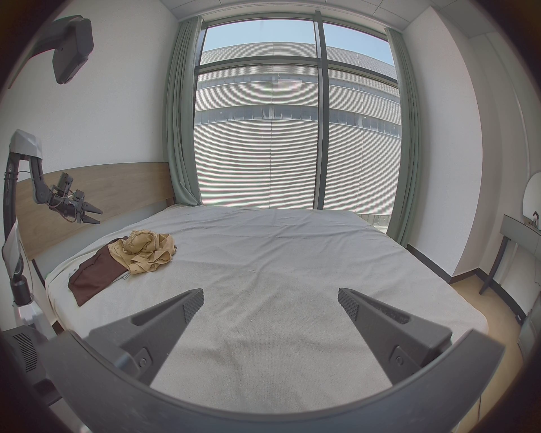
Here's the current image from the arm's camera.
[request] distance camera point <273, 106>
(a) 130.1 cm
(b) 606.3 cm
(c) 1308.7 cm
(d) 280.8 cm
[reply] (a)
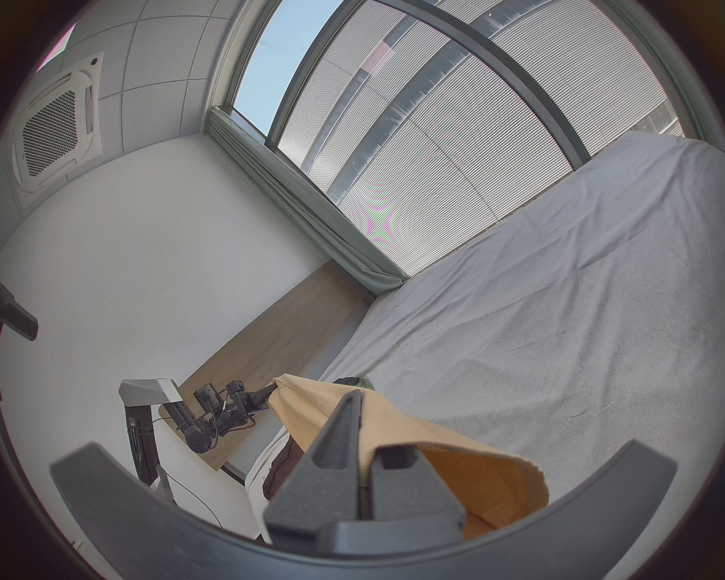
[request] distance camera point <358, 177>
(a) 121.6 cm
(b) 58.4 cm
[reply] (a)
